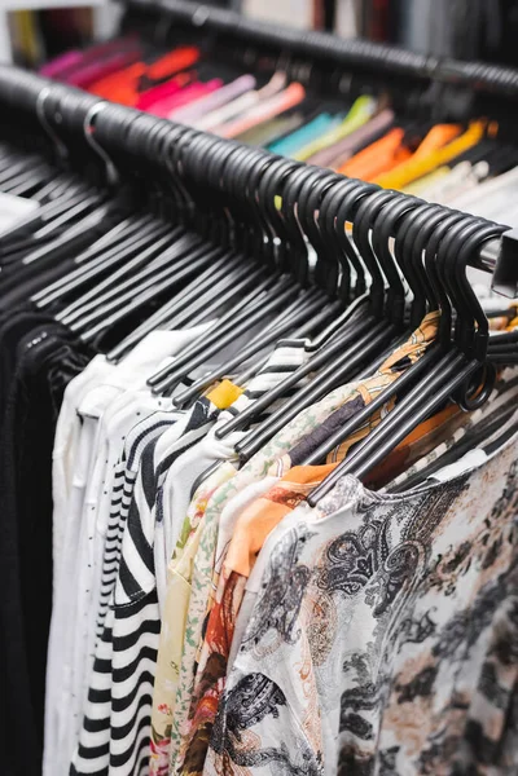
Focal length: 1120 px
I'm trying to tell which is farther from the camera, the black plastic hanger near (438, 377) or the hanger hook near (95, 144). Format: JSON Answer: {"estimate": "hanger hook"}
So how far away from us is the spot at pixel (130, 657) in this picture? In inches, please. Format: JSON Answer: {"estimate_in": 36.8}
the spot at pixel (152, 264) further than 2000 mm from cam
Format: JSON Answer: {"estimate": false}
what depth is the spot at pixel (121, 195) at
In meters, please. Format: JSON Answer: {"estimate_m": 1.216}
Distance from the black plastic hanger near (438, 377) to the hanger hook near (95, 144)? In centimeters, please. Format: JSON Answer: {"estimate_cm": 48.8}
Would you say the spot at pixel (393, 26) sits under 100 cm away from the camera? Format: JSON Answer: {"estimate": false}
